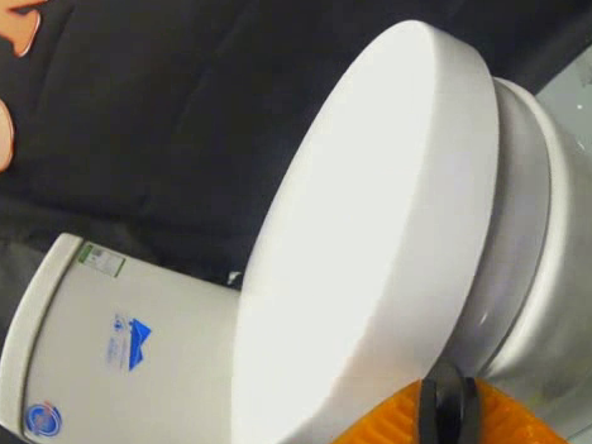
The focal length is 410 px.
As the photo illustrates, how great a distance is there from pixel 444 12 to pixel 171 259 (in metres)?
1.29

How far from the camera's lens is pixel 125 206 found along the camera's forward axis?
1309 mm

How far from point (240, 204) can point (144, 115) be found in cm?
45.0

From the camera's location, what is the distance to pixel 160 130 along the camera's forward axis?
1106 mm

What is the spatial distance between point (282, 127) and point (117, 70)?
0.53 m

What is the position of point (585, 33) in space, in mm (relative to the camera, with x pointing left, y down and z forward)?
(-747, -626, 803)

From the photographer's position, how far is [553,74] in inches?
35.36

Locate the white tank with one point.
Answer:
(111,351)

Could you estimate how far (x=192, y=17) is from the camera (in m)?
0.88

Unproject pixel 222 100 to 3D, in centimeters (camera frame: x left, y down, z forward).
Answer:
(22.0, -36.1, 104.7)

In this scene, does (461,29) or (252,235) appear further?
(252,235)

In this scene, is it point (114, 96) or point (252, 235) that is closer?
point (114, 96)

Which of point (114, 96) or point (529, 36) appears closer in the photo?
point (529, 36)

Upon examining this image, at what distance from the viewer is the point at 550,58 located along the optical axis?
879mm

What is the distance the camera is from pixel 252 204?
4.295ft

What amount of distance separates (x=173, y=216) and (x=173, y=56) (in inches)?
23.87

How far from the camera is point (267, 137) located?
113.4 cm

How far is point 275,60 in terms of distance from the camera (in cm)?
96.7
